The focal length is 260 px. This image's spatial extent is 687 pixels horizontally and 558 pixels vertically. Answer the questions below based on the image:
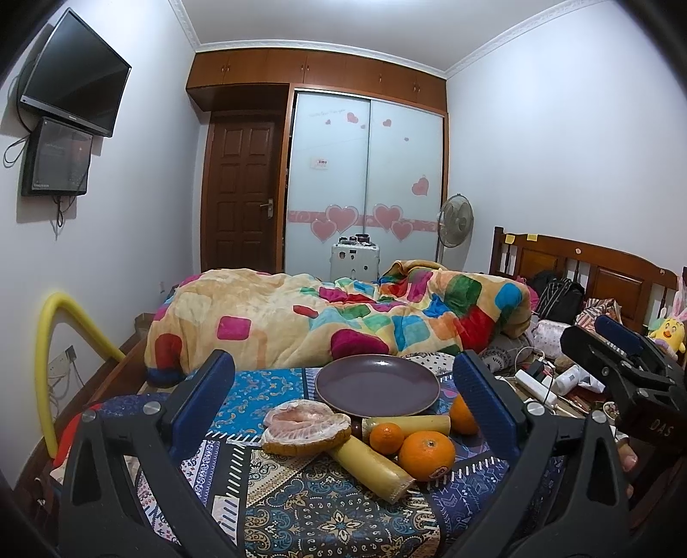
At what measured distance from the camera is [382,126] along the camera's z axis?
6.924 feet

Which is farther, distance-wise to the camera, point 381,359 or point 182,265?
point 182,265

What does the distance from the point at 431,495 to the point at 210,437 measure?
0.265 meters

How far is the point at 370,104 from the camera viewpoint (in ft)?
6.713

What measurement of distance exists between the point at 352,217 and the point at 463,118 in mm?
1432

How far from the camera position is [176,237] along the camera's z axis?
6.846 ft

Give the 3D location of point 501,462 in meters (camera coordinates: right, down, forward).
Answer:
(0.187, 0.222, 0.214)

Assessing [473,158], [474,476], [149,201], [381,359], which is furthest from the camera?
[473,158]

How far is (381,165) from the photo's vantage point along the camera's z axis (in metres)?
2.193

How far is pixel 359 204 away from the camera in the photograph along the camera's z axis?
2235 millimetres

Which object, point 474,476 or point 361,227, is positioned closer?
point 474,476

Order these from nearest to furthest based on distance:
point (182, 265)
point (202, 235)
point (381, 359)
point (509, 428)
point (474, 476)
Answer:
point (509, 428) → point (474, 476) → point (381, 359) → point (182, 265) → point (202, 235)

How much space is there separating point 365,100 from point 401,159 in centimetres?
66.2

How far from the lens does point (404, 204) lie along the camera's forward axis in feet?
7.539

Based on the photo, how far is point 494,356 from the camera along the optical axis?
2.428 ft

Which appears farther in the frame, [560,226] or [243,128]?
[243,128]

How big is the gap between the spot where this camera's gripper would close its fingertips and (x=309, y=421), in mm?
209

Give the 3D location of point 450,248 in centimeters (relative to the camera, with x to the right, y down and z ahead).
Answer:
(92.3, -24.5, 216.9)

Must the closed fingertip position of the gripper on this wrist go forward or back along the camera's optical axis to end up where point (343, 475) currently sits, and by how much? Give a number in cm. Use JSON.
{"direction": "forward", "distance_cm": 9.4}

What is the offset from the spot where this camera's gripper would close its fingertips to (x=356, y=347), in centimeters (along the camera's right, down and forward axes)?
(3.0, 13.5, 49.0)

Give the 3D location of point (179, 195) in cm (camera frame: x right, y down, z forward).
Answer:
(-155.5, -76.6, 205.3)

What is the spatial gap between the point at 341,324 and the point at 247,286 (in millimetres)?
415

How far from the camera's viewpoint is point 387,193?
7.389 feet

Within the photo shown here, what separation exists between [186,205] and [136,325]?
55.57 inches

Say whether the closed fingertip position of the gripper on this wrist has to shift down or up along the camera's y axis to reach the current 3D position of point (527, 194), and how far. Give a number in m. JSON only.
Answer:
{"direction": "up", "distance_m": 0.576}

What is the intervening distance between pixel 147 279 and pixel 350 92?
2.281 metres

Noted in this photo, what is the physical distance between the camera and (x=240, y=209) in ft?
8.451
